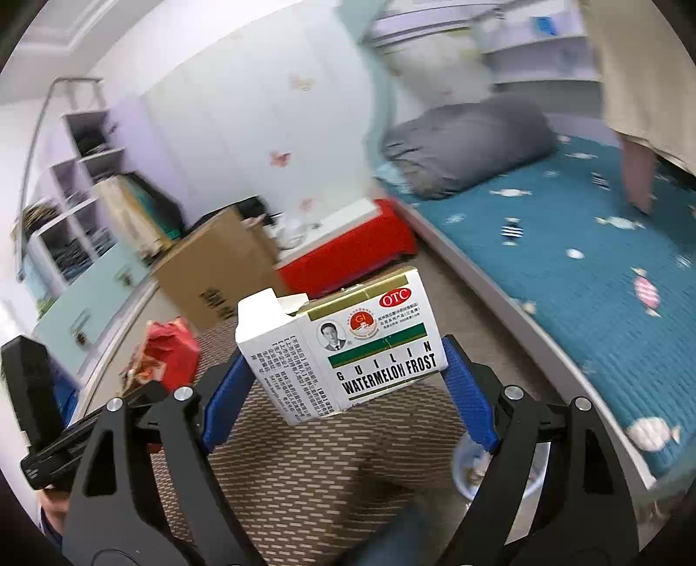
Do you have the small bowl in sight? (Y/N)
Y

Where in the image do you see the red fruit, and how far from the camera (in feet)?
not in view

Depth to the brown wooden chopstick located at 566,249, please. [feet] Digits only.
no brown wooden chopstick visible

